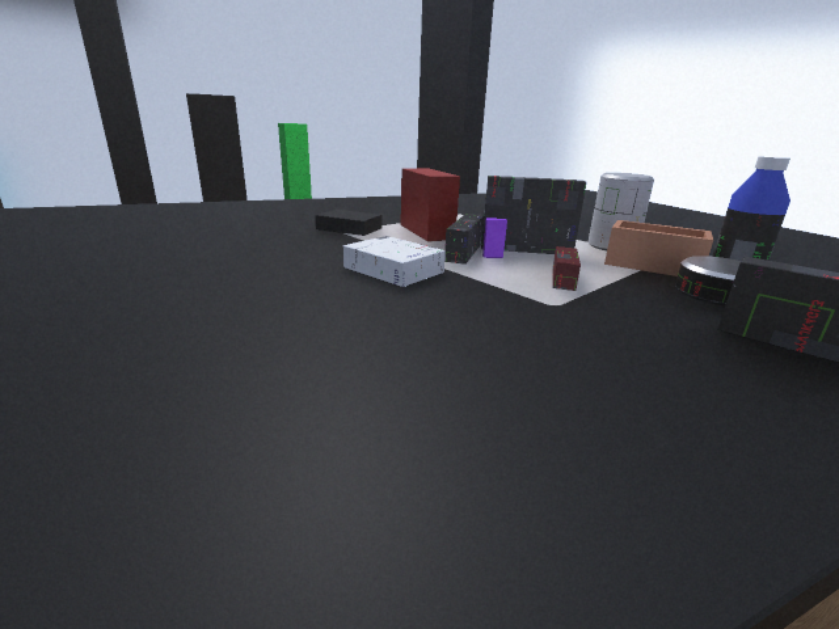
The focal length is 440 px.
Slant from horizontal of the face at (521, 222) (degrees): 90 deg
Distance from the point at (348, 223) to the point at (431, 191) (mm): 148 millimeters
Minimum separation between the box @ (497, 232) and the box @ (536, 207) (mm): 30 millimeters
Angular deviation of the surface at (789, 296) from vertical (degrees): 0 deg
